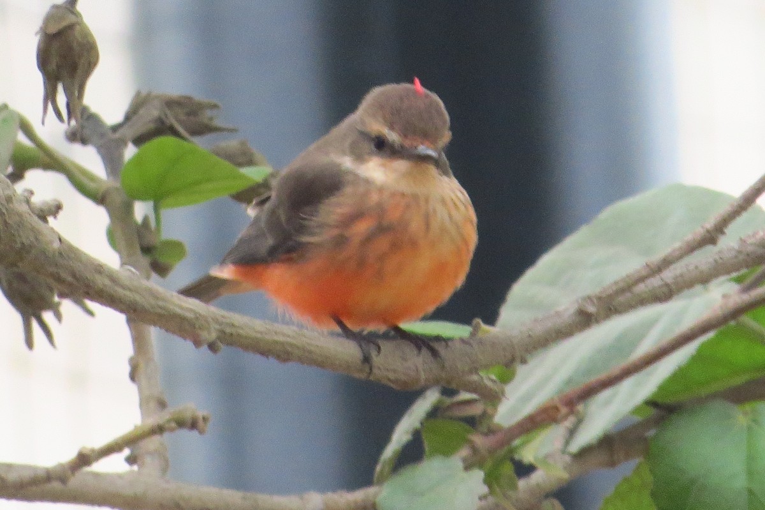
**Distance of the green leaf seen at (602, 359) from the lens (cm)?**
40cm

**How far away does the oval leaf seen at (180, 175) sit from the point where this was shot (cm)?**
41cm

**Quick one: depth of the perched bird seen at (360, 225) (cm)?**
46cm

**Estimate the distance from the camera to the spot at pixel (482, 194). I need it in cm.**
60cm

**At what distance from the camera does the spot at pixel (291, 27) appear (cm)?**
61cm

